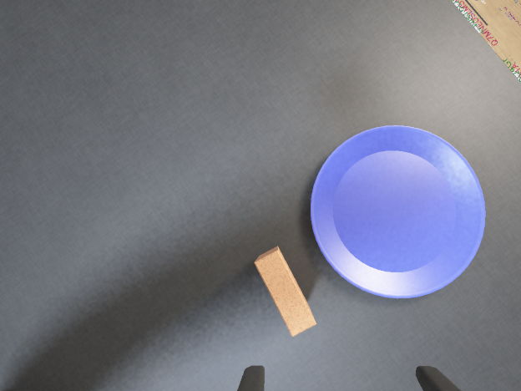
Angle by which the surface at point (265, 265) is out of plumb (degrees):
90
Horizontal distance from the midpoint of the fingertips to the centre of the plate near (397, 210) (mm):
102
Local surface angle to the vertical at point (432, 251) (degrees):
90
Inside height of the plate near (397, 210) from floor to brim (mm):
8
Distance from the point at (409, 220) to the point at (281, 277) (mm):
138
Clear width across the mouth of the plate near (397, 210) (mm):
143
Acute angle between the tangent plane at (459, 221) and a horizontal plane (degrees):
21
